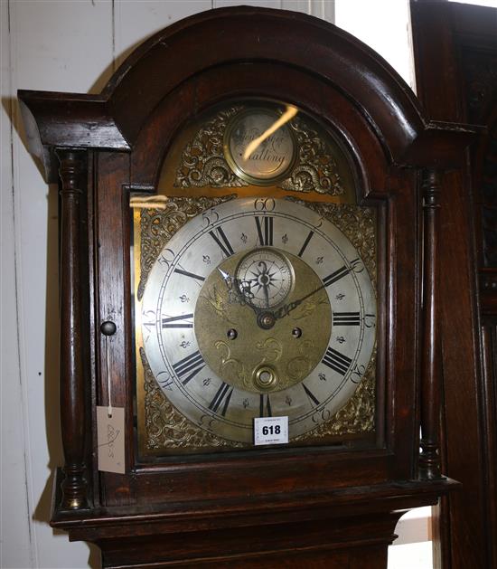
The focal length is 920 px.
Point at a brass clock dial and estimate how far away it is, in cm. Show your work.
Location: (258, 317)
Edge pixels: (199, 426), (314, 213)
Size in pixels = √((314 - 199)² + (426 - 213)²) = 242 px
Actual size ≈ 31.0 cm
Distance = focal length · actual size / size in pixels = 920 · 31.0 / 242 = 117.9 cm
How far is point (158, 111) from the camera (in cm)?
113.9
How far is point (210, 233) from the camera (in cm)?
117.0
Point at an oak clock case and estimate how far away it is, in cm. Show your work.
Location: (249, 296)
Edge pixels: (240, 6), (249, 563)
Size in pixels = √((249 - 240)² + (563 - 6)²) = 557 px
Actual size ≈ 70.6 cm
Distance = focal length · actual size / size in pixels = 920 · 70.6 / 557 = 116.6 cm
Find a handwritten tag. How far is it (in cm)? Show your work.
Location: (110, 440)
Edge pixels: (107, 407), (112, 471)
Size in pixels = √((112 - 107)² + (471 - 407)²) = 64 px
Actual size ≈ 7.8 cm
Distance = focal length · actual size / size in pixels = 920 · 7.8 / 64 = 112.1 cm
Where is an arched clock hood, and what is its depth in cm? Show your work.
Location: (228, 53)
Edge pixels: (18, 93), (463, 126)
Size in pixels = √((463 - 18)² + (126 - 93)²) = 446 px
Actual size ≈ 55.4 cm
Distance = focal length · actual size / size in pixels = 920 · 55.4 / 446 = 114.3 cm
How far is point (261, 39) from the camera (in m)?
1.15
